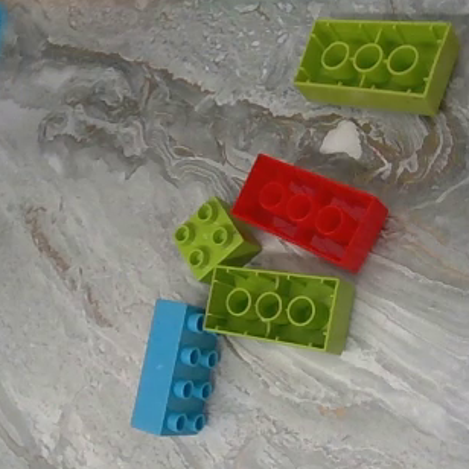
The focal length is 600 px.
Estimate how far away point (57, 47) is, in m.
0.41
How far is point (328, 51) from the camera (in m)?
0.27
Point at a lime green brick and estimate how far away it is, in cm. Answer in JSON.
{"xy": [382, 66], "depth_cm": 25.6}
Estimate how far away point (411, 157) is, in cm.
26.3
